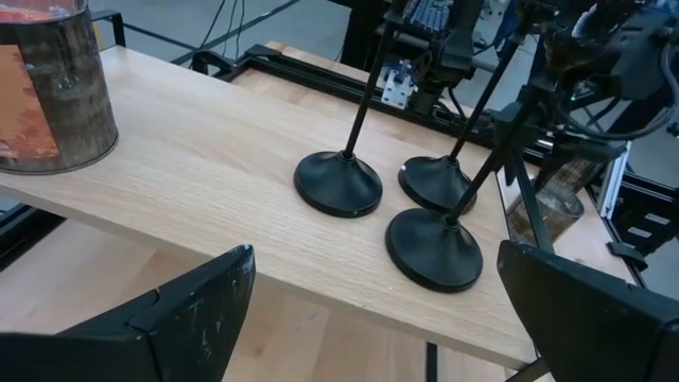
[request] Estimate the distance between the fingertips and the orange label at (27, 139). Report lengths in meters. Use a full sentence.
[reply] The orange label at (27, 139) lies roughly 0.206 m from the fingertips.
